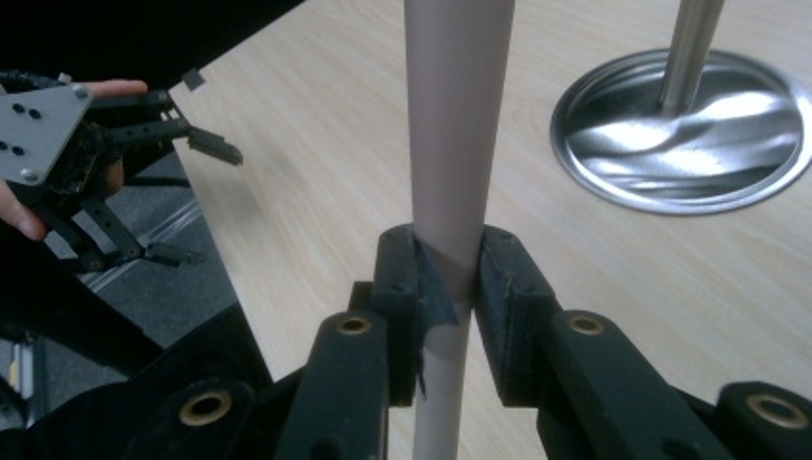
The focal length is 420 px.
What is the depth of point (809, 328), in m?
0.19
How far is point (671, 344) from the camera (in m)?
0.20
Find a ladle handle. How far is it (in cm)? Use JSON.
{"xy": [675, 91], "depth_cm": 26.3}
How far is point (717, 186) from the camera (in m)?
0.23
